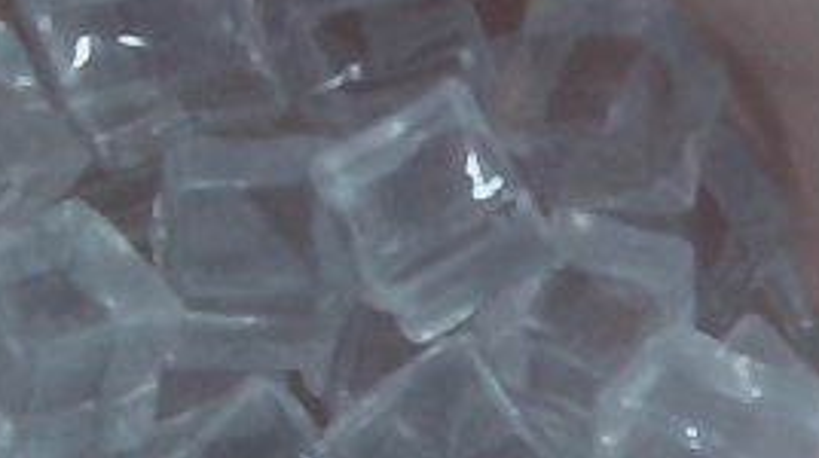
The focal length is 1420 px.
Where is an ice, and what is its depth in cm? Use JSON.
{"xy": [426, 196], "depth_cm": 17.0}
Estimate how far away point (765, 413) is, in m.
0.17
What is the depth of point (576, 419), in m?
0.17
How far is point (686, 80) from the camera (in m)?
0.18
